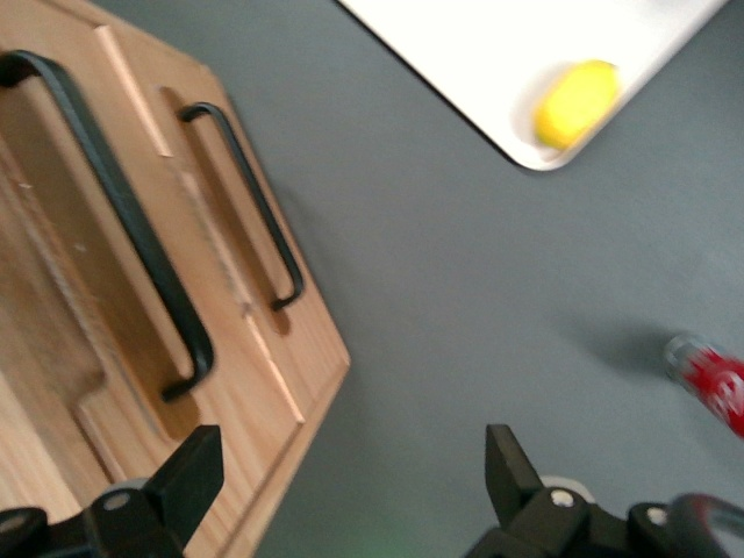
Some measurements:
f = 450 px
Input: sideways offset the handle at (x=19, y=64) vs gripper
Give it in cm. Number only. Count right as positive.
Output: -14.3
Input: My camera shows the handle at (x=19, y=64); should I move up or down in this frame to point straight at it?
Output: up
Input: Given the gripper's current pointing direction, how far ahead of the fingertips is the handle at (x=19, y=64)? Give it in cm. Number only.
Output: 5.1
